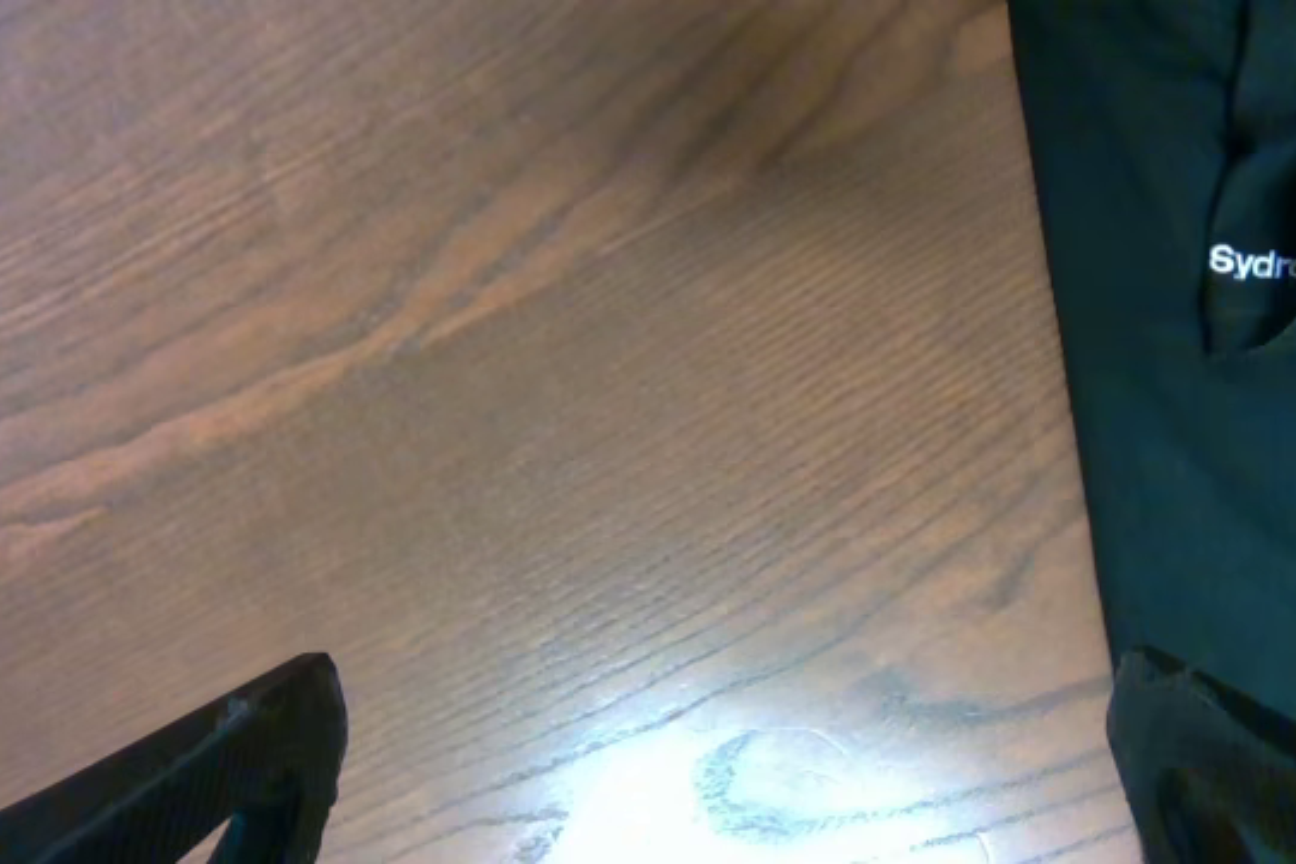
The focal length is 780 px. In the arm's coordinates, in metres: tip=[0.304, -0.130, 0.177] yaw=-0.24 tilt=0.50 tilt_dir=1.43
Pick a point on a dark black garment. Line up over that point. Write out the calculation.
Dark black garment: at (1263, 133)
Spot straight below the gripper: (750, 562)
Error right in the image ≈ 0.172 m
Error up in the image ≈ 0.146 m
Image right, in the arm's axes = (cos(yaw), sin(yaw)) = (cos(-0.24), sin(-0.24)) = (0.971, -0.238)
Image up, in the arm's axes = (-sin(yaw), cos(yaw)) = (0.238, 0.971)
Move = error right · image right + error up · image up = 0.172 · (0.971, -0.238) + 0.146 · (0.238, 0.971) = (0.202, 0.101) m
New position = tip + move = (0.304, -0.130) + (0.202, 0.101) = (0.506, -0.029) m
Length of the move = √(0.202² + 0.101²) = 0.226 m
Lined up already (within 0.02 m)? 0.226 ≥ 0.02, so no
